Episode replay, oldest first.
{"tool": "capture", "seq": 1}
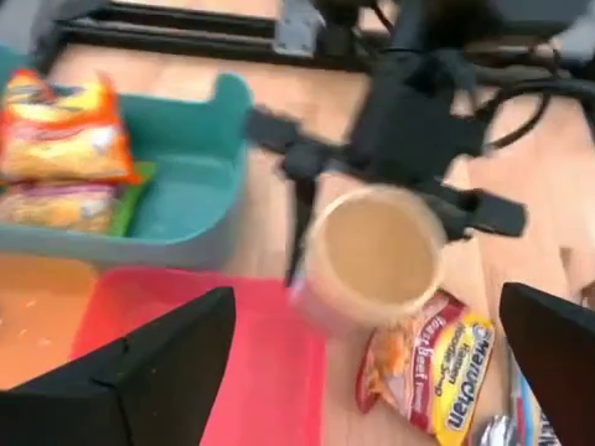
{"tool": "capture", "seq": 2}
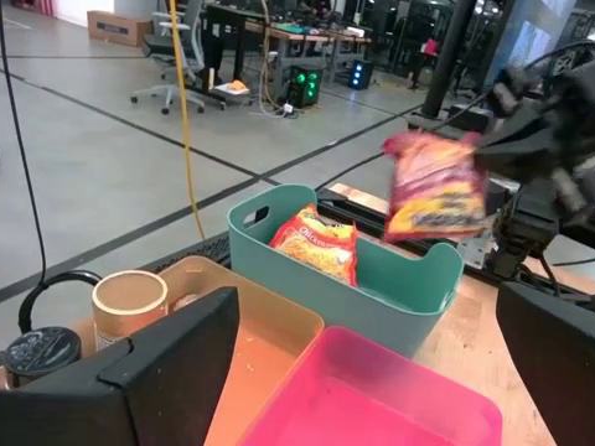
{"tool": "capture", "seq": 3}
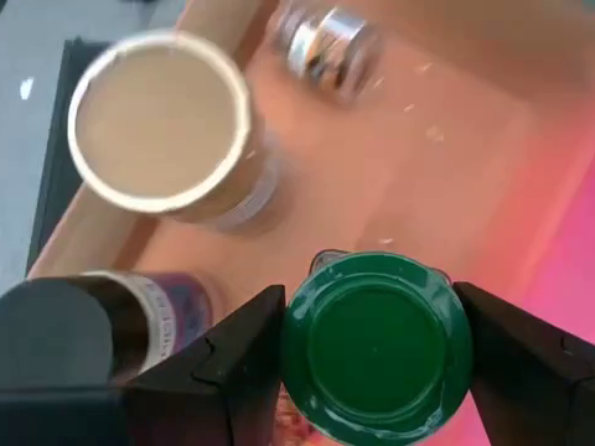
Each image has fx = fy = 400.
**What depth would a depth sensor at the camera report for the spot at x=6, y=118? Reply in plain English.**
Looking through the camera, the spot at x=6, y=118 is about 118.8 centimetres away.

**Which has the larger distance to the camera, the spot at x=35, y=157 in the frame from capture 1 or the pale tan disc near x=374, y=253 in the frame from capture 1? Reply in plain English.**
Comparing how far the spot at x=35, y=157 in the frame from capture 1 and the pale tan disc near x=374, y=253 in the frame from capture 1 are from the camera, the farther is the spot at x=35, y=157 in the frame from capture 1.

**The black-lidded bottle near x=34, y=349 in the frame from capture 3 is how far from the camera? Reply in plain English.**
The picture puts the black-lidded bottle near x=34, y=349 in the frame from capture 3 at a depth of 12.0 centimetres.

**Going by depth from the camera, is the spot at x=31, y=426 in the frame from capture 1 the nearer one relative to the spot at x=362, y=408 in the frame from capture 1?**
yes

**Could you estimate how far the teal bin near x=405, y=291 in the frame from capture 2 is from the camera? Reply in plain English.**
The teal bin near x=405, y=291 in the frame from capture 2 is at a depth of 55.4 centimetres.

